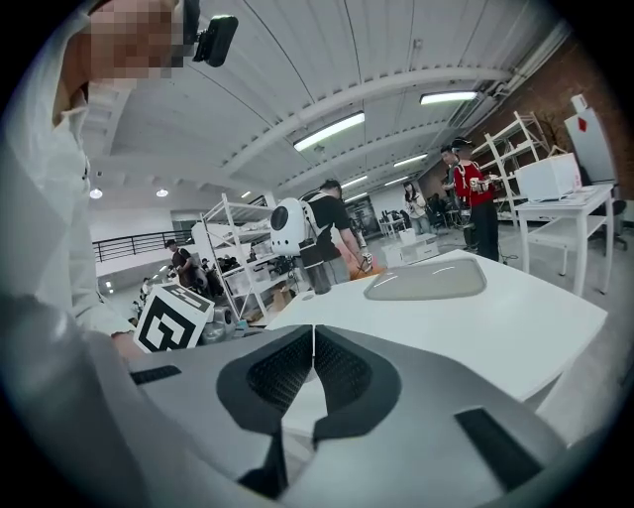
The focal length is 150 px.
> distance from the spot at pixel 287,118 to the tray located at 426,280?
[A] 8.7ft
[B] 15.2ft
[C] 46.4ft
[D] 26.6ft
[A]
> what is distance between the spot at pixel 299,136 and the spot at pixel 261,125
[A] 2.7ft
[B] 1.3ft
[A]
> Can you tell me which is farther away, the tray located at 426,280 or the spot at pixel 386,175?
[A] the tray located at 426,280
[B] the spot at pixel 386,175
[B]
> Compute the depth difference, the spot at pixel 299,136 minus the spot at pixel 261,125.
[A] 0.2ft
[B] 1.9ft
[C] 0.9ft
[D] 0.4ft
[B]
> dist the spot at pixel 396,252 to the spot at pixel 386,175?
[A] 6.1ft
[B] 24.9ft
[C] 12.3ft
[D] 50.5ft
[C]
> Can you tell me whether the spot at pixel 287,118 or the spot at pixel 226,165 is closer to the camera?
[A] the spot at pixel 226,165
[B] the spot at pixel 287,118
[B]
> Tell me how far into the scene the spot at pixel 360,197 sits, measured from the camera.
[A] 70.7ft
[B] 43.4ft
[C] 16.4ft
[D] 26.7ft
[C]
